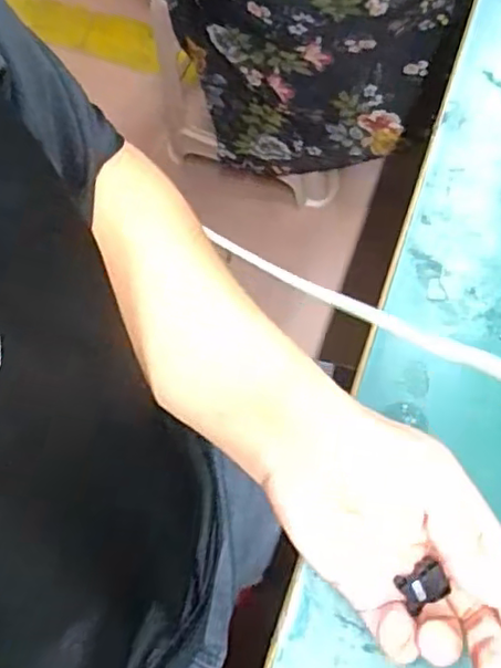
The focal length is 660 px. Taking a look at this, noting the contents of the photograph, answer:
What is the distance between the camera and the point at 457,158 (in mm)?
459

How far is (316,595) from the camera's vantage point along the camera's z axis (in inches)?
15.47

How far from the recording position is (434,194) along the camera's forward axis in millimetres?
453

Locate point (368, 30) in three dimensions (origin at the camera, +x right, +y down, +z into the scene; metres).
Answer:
(0.153, -0.395, 0.806)

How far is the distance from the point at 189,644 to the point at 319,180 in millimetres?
846

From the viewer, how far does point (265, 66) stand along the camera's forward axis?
928 mm

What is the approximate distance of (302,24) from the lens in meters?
0.813

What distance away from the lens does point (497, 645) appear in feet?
1.038

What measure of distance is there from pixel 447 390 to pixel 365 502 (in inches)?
5.04

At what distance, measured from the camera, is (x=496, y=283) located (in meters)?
0.431

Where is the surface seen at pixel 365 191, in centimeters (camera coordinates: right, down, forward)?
(21.0, -25.9, 116.2)

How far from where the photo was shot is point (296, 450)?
337mm

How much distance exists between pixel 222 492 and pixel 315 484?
230 mm

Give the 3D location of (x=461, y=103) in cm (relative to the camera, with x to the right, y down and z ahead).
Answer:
(16.1, -17.6, 47.0)

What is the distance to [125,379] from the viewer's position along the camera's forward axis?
0.358 m

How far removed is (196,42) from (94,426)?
2.508 feet
